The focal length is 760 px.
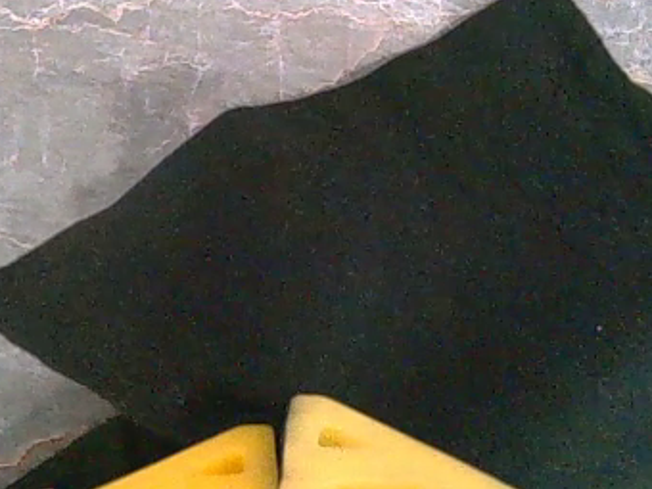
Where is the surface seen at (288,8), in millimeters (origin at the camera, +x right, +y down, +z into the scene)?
(-10, -65, 203)

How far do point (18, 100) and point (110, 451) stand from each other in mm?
96

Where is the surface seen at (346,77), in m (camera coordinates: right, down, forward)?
(0.006, -0.047, 0.210)

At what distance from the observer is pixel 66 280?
0.651 feet

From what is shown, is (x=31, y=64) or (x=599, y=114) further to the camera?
(x=599, y=114)

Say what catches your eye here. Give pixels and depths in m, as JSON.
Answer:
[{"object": "black cloth", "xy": [472, 221], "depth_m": 0.205}]

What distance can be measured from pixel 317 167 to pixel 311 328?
0.042 m

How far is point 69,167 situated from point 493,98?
0.388 ft

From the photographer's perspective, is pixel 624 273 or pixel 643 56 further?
pixel 643 56

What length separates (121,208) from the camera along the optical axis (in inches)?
7.92

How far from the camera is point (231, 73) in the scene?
0.668 ft

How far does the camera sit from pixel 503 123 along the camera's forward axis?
210 millimetres

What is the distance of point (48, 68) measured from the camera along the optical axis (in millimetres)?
193

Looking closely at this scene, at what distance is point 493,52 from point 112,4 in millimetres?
107

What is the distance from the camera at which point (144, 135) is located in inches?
7.94

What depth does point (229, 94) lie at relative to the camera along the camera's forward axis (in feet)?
0.671

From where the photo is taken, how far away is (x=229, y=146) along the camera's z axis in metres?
0.201
